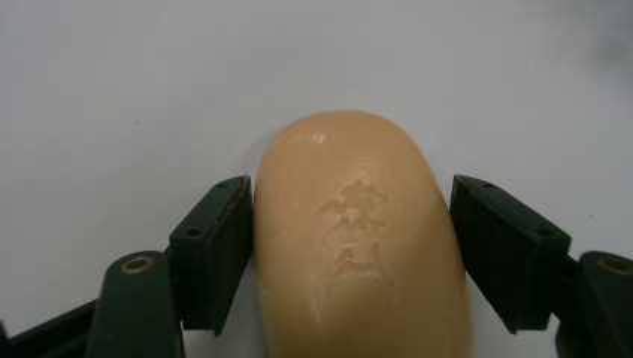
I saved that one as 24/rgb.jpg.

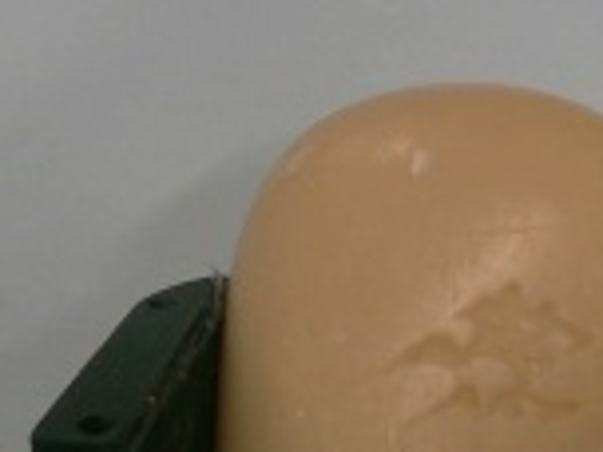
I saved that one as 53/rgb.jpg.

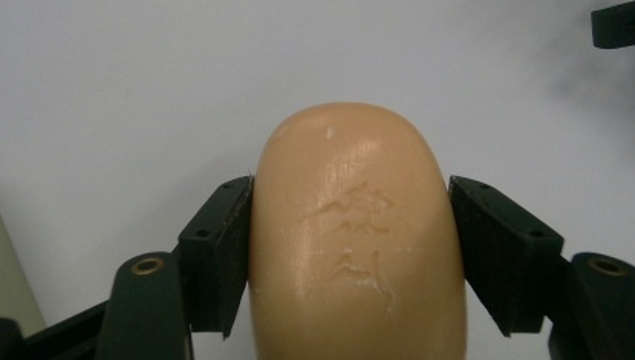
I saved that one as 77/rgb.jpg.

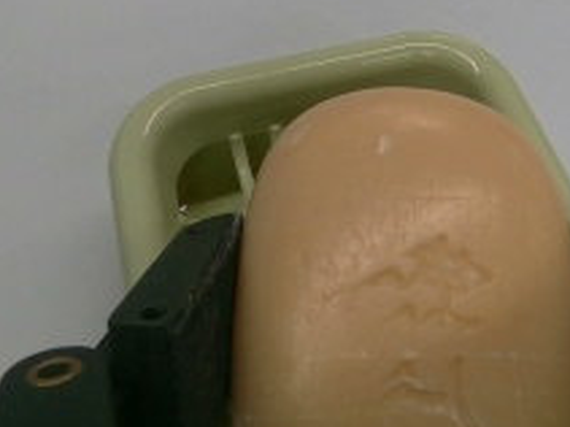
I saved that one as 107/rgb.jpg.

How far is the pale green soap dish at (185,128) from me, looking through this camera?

12.5 centimetres, roughly.

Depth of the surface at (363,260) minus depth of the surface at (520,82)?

That's about -8.1 centimetres.

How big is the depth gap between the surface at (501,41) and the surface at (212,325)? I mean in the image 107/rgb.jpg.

8.7 centimetres behind.

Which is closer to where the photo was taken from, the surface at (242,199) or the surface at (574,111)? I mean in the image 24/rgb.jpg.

The surface at (242,199), by the look of it.

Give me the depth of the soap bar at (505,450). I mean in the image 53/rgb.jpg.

About 7.3 centimetres from the camera.

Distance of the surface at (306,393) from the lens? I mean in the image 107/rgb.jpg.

Roughly 7.4 centimetres.

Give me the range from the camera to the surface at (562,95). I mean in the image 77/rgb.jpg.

Looks like 21.7 centimetres.

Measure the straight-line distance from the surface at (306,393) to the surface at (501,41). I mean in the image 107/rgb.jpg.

About 13.3 centimetres apart.

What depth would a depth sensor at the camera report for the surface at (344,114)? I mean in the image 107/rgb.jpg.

Depth: 9.4 centimetres.

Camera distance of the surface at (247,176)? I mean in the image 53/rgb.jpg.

Its depth is about 14.3 centimetres.

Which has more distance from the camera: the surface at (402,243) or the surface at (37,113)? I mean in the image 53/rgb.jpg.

My answer is the surface at (37,113).

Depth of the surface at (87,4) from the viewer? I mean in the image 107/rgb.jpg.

That's 17.8 centimetres.

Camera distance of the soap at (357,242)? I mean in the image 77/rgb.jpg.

Looks like 7.6 centimetres.

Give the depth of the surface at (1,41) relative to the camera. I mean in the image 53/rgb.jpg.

About 15.8 centimetres.

